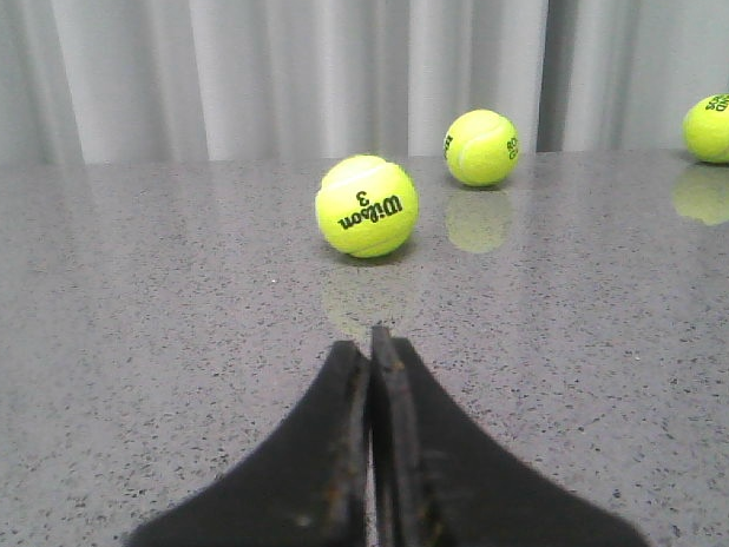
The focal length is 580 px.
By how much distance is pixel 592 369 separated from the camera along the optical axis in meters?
0.27

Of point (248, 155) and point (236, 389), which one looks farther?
point (248, 155)

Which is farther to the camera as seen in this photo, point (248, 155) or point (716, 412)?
point (248, 155)

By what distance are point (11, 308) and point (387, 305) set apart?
9.03 inches

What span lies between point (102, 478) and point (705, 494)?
219 millimetres

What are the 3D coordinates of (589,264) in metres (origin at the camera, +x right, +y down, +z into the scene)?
(0.144, -0.006, 0.371)

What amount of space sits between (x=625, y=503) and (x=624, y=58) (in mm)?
562

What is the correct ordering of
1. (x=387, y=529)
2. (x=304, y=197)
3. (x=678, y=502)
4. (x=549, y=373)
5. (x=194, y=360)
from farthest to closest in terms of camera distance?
(x=304, y=197)
(x=194, y=360)
(x=549, y=373)
(x=678, y=502)
(x=387, y=529)

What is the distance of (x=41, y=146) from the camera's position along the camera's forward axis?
68.5cm

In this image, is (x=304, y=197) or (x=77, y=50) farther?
(x=77, y=50)

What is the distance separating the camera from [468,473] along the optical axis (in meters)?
0.07

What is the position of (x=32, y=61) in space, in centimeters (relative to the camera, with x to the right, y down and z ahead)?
(-36.5, -23.3, 63.3)

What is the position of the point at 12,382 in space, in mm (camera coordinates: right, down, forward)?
(-171, 53, 287)

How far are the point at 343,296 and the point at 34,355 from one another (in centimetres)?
16.7

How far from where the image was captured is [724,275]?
0.35 m

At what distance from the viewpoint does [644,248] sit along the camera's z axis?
0.39 metres

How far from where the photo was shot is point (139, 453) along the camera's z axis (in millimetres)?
237

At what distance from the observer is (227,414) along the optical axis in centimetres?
25.6

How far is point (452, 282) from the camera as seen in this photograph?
0.36 m

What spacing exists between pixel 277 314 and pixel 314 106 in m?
0.37

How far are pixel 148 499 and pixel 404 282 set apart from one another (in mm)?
194

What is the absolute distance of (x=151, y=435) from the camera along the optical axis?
0.809 ft

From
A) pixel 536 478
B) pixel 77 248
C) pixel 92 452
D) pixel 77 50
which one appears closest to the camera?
pixel 536 478
